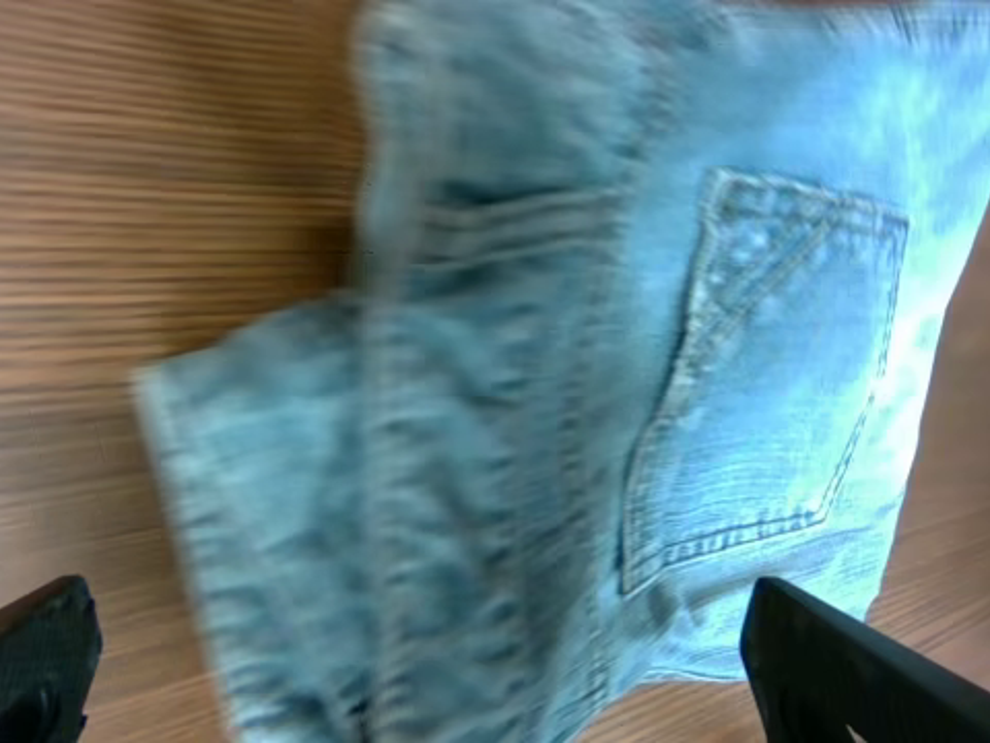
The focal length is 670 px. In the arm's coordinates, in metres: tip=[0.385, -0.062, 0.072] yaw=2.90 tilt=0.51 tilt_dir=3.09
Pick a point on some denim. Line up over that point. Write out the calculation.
Denim: at (537, 477)
Where the gripper would land: (265, 413)
Gap right in the image: about 0.077 m
Gap up in the image: about -0.034 m
Image right, in the arm's axes = (cos(yaw), sin(yaw)) = (cos(2.90), sin(2.90)) = (-0.971, 0.239)
Image up, in the arm's axes = (-sin(yaw), cos(yaw)) = (-0.239, -0.971)
Move = gap right * image right + gap up * image up = 0.077 * (-0.971, 0.239) + (-0.034) * (-0.239, -0.971) = (-0.067, 0.051) m
Goal = tip + move = (0.385, -0.062) + (-0.067, 0.051) = (0.318, -0.011) m
Distance to move = sqrt((-0.067)^2 + 0.051^2) = 0.084 m
Lined up before moving (within 0.02 m)? 0.084 >= 0.02, so no
